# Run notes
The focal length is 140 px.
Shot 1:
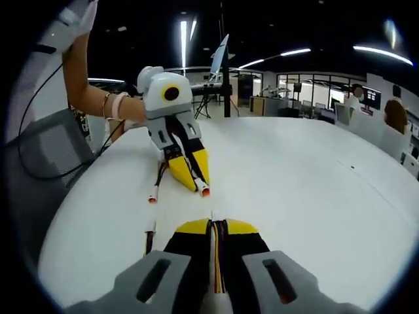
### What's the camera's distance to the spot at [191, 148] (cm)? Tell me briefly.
19.1 centimetres, roughly.

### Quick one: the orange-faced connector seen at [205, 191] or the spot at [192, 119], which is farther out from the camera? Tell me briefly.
The spot at [192, 119] is farther.

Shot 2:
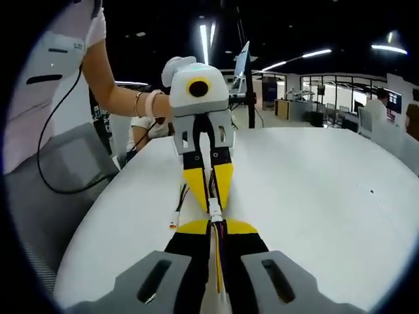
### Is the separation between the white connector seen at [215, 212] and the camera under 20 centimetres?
yes

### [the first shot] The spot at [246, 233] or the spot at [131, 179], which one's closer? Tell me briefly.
The nearer one is the spot at [246, 233].

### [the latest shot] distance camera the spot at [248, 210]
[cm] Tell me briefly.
Roughly 18.7 centimetres from the viewpoint.

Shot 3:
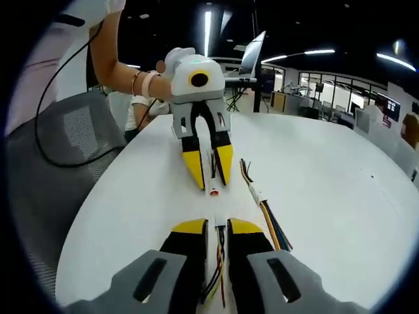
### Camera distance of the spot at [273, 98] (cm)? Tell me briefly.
I'd estimate 478.7 centimetres.

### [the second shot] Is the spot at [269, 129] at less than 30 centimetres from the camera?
no

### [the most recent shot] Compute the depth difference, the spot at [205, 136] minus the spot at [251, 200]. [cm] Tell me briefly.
About 17.0 centimetres further away.

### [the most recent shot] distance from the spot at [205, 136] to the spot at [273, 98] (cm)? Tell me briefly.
Close to 559.7 centimetres.

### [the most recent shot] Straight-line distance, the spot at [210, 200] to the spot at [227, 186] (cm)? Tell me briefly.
Just about 3.5 centimetres.

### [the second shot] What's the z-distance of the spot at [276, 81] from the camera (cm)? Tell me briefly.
Somewhere near 522.3 centimetres.

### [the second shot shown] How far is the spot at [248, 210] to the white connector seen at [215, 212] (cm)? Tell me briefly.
Roughly 7.5 centimetres in a straight line.

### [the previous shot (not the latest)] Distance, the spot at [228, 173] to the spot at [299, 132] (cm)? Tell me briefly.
approx 53.6 centimetres

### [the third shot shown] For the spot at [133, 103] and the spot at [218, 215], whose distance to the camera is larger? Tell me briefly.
That's the spot at [133, 103].

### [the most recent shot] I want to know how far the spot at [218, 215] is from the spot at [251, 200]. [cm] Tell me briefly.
4.7 centimetres

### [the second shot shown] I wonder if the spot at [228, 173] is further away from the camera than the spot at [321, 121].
no

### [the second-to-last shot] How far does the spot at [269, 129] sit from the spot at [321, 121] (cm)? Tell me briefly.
~474.4 centimetres

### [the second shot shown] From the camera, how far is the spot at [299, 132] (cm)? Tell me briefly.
52.1 centimetres from the camera.

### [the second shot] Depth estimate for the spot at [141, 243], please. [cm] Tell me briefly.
I'd say 13.9 centimetres.

